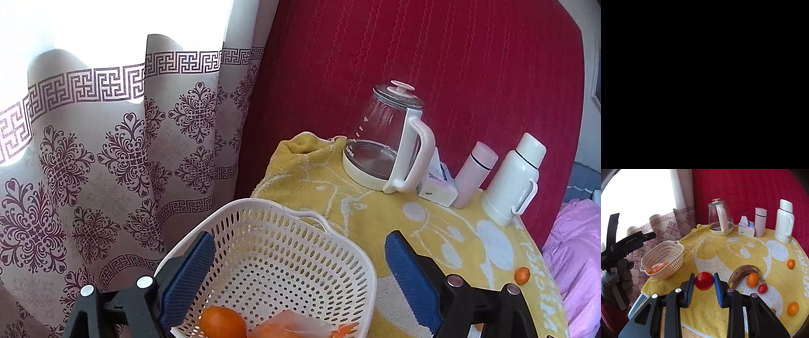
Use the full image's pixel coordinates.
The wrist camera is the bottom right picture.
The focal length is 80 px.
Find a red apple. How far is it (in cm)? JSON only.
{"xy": [704, 281], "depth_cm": 10.8}
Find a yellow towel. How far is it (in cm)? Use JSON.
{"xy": [718, 252], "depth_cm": 32.5}
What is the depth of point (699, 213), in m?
0.900
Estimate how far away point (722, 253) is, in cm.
31.7
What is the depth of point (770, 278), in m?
0.180
